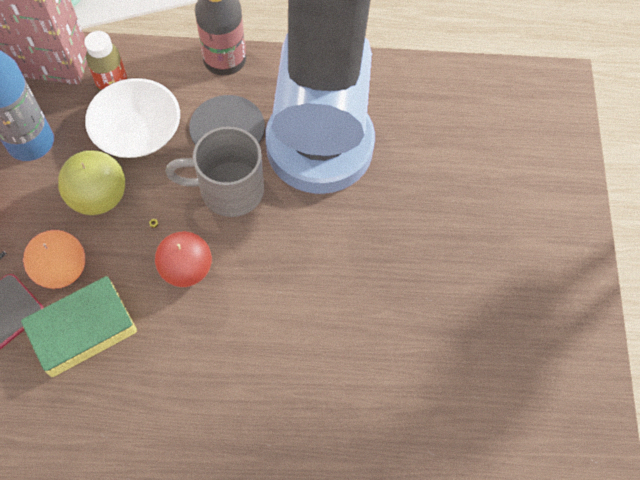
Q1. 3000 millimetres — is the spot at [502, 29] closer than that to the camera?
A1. yes

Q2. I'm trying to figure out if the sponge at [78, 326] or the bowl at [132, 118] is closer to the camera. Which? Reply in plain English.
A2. Weighing the sponge at [78, 326] against the bowl at [132, 118] for camera distance, the nearer is the sponge.

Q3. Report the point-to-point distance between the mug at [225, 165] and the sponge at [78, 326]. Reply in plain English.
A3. The direct distance between the mug at [225, 165] and the sponge at [78, 326] works out to 270 millimetres.

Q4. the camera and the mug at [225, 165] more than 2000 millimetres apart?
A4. no

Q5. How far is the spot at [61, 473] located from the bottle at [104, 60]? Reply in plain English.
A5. The distance separating the spot at [61, 473] and the bottle at [104, 60] is roughly 491 millimetres.

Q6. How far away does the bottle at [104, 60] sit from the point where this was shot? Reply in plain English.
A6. From the lens, the bottle at [104, 60] is about 953 millimetres away.

